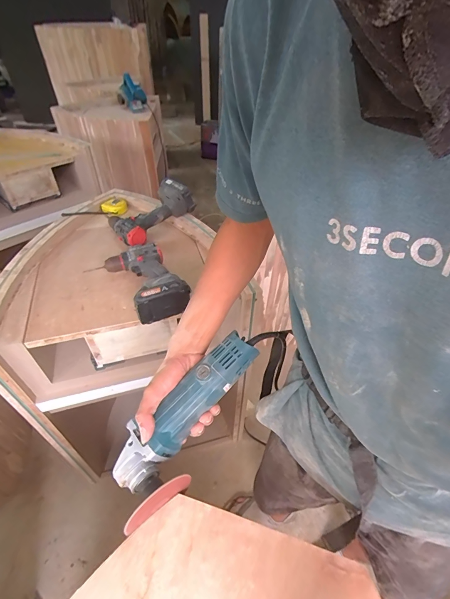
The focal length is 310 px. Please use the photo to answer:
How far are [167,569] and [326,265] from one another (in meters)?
0.373

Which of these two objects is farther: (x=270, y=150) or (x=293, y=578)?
(x=293, y=578)

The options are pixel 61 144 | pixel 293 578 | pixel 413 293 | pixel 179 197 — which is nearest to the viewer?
pixel 413 293

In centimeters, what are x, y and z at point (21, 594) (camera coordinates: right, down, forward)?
(-67.8, 98.5, 102.6)

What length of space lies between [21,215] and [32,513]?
4.223 ft

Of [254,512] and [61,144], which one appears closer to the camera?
[254,512]

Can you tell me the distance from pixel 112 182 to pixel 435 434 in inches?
81.81

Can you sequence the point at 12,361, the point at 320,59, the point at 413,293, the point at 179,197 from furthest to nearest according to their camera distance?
the point at 179,197, the point at 12,361, the point at 413,293, the point at 320,59

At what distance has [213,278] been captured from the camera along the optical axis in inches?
18.32

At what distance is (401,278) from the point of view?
208 millimetres

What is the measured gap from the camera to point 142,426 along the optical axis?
394 mm

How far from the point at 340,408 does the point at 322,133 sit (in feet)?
0.847

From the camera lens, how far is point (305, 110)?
0.648 ft

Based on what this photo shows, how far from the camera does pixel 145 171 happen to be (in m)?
1.978

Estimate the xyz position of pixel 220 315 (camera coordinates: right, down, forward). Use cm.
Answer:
(-0.7, 2.5, 48.0)

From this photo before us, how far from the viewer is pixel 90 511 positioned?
3.871 feet

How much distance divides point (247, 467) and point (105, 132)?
1929mm

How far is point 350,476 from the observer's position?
0.372 m

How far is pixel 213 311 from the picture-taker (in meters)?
0.472

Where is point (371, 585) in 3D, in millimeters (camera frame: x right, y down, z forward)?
(160, 314, 337)

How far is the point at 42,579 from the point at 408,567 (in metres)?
1.193

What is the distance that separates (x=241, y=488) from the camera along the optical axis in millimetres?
1241

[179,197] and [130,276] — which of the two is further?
[179,197]
